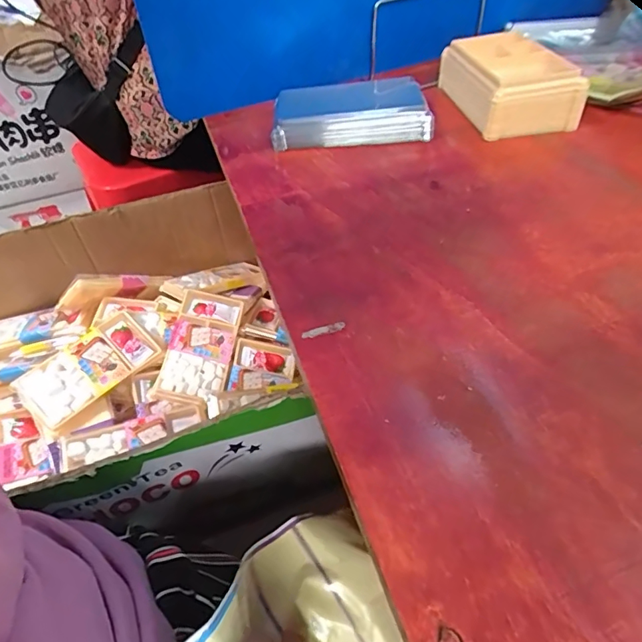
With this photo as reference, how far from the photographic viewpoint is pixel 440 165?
375 millimetres

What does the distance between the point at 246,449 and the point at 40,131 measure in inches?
38.88

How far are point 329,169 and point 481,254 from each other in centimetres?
16.0

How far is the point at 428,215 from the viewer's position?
13.01 inches

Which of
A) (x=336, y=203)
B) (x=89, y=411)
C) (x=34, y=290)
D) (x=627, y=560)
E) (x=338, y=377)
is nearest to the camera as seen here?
(x=627, y=560)

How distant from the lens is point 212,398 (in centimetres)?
48.0

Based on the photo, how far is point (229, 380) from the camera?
1.674 feet

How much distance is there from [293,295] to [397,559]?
152 mm

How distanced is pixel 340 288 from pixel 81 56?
76.9 cm

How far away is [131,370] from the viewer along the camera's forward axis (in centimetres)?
49.8

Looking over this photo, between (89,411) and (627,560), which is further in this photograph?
(89,411)

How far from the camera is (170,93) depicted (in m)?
0.43

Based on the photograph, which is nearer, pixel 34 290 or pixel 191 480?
pixel 191 480

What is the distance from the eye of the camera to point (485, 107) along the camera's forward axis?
0.41m

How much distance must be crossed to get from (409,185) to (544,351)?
181 millimetres

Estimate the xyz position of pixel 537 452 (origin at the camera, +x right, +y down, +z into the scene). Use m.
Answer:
(0.092, 0.056, 0.197)

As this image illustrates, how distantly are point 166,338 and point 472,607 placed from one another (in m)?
0.46

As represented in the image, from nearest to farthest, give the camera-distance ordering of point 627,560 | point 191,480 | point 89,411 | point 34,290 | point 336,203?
point 627,560, point 336,203, point 191,480, point 89,411, point 34,290

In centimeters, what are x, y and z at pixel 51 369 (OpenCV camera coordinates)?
(-27.8, 5.0, 48.2)

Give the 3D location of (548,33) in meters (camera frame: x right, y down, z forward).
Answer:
(0.288, -0.363, 0.590)

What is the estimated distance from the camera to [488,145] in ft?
1.35

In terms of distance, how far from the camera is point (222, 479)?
0.45 meters
